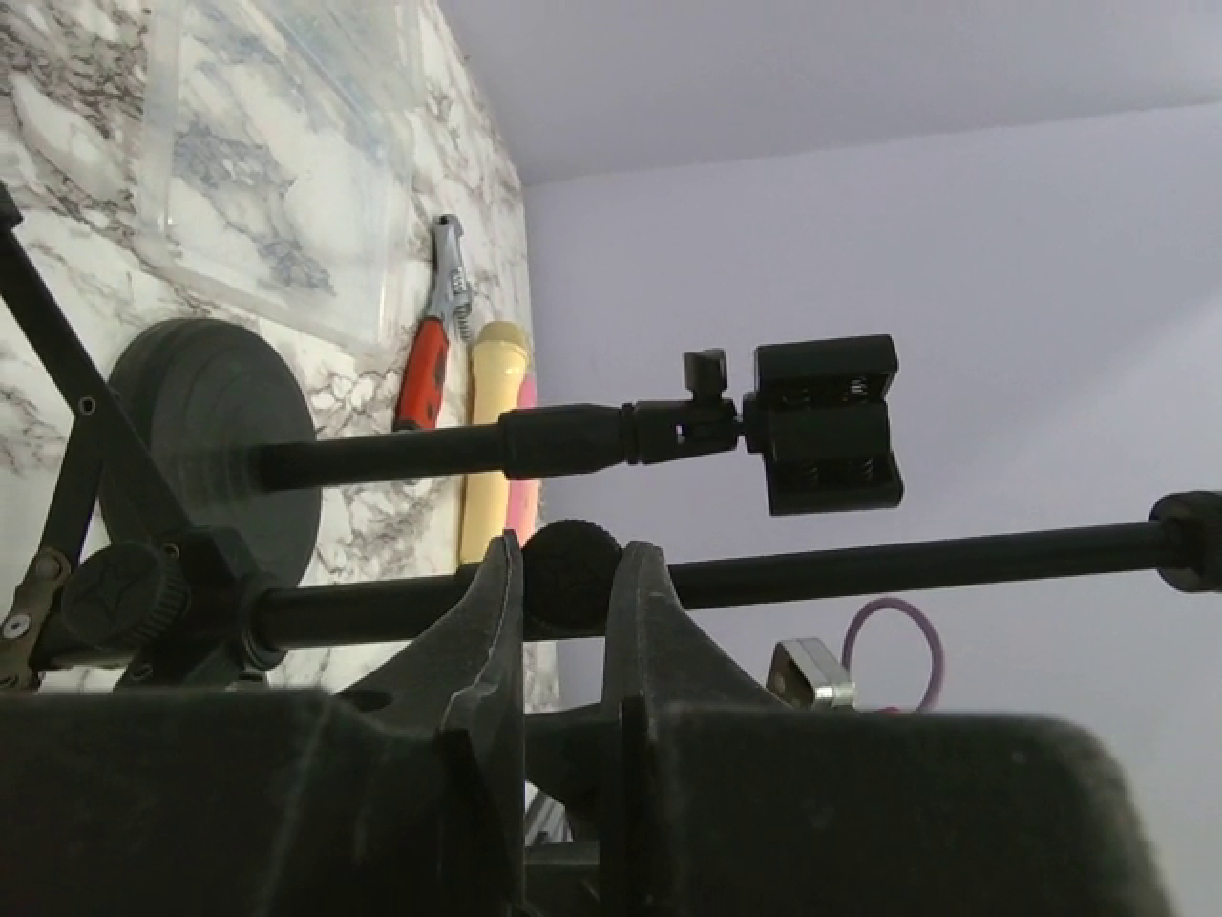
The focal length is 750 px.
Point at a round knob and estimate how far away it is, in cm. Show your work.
Location: (575, 570)
Edge pixels: (525, 580), (614, 577)
Size in the image = √((614 - 525)² + (580 - 577)²) = 89 px
Actual size ≈ 1.5 cm
Depth = focal length × actual size / size in the image = 750 × 1.5 / 89 = 12.6 cm
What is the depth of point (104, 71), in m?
0.233
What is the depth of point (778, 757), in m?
0.032
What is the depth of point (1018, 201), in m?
0.940
